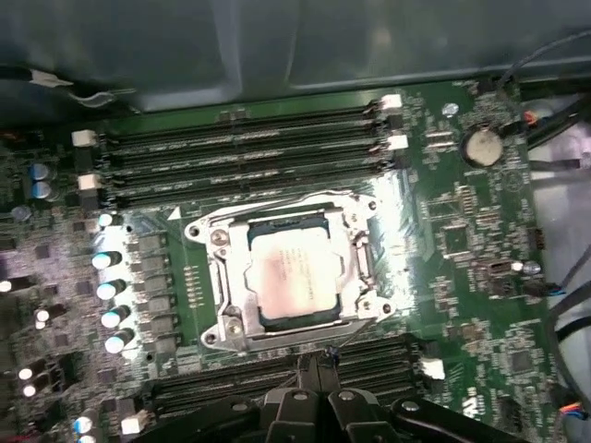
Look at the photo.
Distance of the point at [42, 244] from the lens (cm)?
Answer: 18.2 cm
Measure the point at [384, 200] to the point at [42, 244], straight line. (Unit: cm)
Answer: 17.8 cm
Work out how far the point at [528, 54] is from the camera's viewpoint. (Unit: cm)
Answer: 18.9 cm
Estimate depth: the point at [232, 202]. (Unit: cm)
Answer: 19.1 cm
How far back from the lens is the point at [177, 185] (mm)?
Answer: 188 mm
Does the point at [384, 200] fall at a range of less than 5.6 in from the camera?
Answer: Nope
